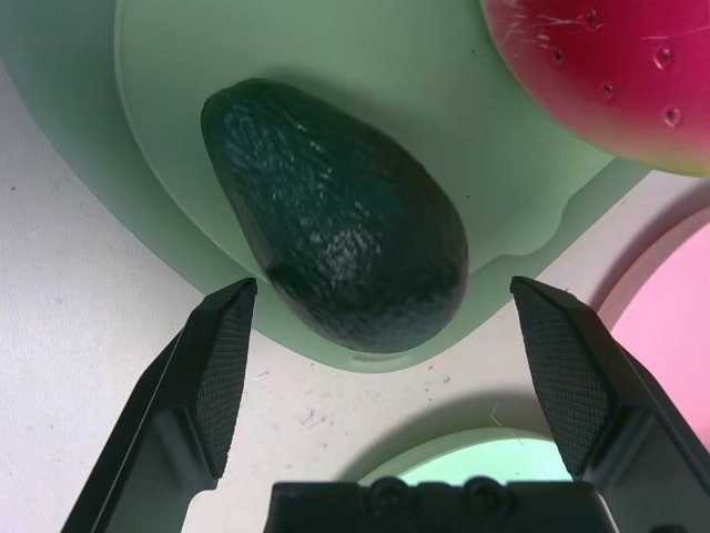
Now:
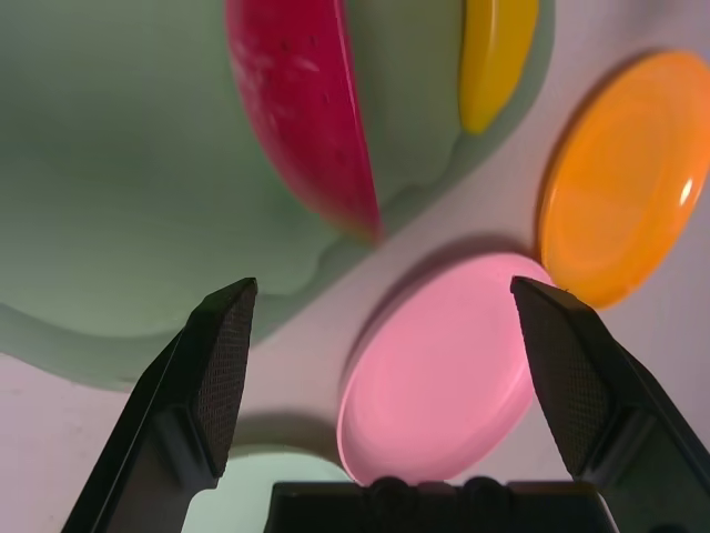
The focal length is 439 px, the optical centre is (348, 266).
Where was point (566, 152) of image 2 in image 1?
out of view
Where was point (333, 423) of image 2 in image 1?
hidden
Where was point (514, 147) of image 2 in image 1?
out of view
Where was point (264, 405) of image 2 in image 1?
[495, 383]
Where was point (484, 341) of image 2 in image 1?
out of view
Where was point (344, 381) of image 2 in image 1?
hidden
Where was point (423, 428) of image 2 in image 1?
hidden
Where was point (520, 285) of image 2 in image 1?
on the gripper
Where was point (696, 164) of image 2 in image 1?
out of view
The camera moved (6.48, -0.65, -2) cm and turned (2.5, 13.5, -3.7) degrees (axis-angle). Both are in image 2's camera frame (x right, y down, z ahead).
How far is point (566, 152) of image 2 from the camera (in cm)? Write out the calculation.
In image 1: out of view, so can't triangulate
Estimated depth ≈ 27.9 cm
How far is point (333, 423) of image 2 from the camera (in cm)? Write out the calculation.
In image 1: hidden, so can't triangulate
Estimated depth ≈ 27.5 cm
